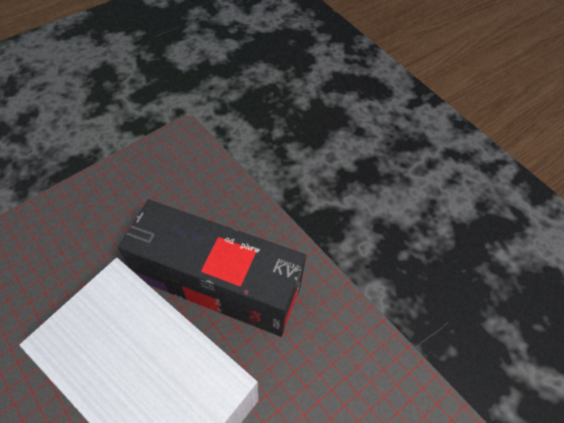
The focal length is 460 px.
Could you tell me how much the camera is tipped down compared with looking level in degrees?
58 degrees.

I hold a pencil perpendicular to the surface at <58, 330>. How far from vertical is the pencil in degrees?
0 degrees.

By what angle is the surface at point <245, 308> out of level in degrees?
90 degrees.

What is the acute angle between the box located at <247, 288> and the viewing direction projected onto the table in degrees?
73 degrees.

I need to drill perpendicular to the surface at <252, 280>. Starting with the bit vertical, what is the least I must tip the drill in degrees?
0 degrees.

